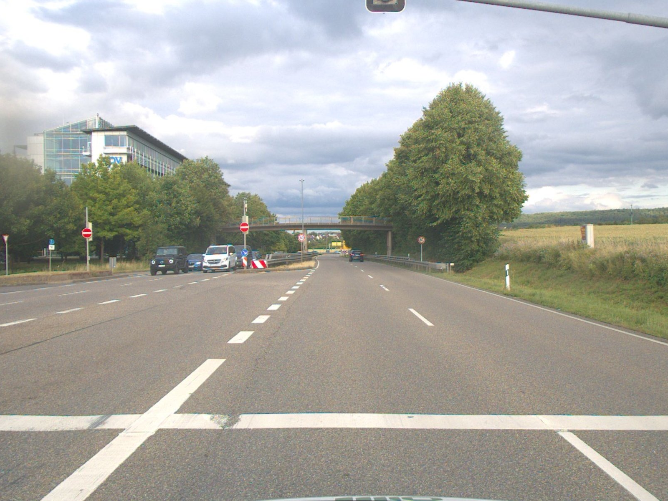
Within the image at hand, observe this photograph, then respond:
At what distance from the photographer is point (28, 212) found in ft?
190

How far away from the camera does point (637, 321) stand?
49.1ft

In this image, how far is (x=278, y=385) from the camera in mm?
7597

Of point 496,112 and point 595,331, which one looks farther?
point 496,112

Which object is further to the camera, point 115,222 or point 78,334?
point 115,222

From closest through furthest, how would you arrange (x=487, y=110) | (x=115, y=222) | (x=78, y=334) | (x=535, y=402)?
(x=535, y=402), (x=78, y=334), (x=487, y=110), (x=115, y=222)

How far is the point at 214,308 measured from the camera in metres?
17.7

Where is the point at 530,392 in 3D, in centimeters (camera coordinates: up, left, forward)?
(-147, -214, 730)

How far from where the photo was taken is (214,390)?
7377 mm

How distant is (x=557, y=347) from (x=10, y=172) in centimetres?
5766

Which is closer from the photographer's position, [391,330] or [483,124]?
[391,330]

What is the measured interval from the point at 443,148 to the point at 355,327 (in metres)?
36.2

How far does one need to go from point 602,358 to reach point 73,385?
23.0ft

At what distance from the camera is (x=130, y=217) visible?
261ft

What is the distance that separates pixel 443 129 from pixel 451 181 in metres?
4.40

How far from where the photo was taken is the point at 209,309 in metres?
17.7

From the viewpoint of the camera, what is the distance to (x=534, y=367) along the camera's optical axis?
349 inches

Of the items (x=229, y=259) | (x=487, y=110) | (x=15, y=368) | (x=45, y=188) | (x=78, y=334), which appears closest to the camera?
(x=15, y=368)

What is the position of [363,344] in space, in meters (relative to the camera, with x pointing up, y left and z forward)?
(-1.45, -0.47, 10.91)

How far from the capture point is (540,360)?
31.1ft

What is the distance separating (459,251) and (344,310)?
111 feet

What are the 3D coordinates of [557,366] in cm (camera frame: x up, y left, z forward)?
(-149, -301, 902)

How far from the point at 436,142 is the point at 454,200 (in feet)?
13.9
